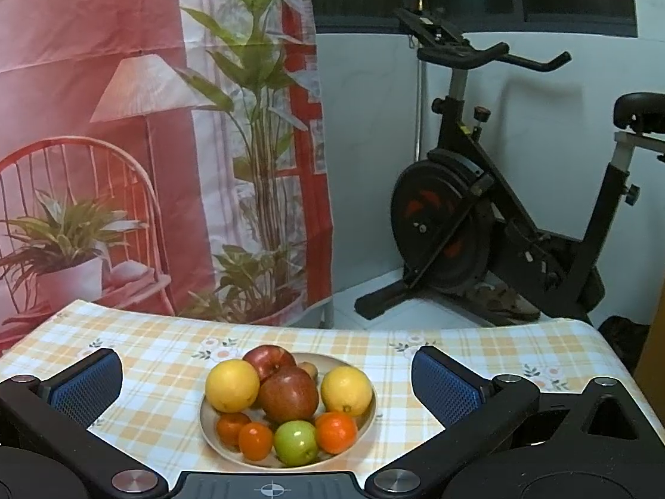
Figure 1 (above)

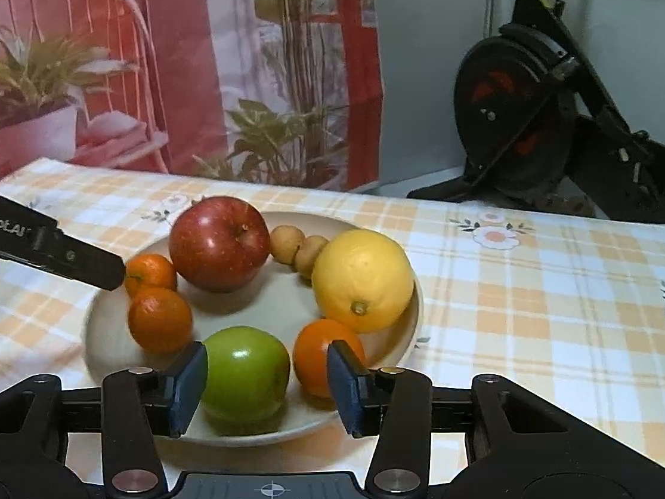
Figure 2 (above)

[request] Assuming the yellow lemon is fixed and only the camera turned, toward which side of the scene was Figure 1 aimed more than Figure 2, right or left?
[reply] right
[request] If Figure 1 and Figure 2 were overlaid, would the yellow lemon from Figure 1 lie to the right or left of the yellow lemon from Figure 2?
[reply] left
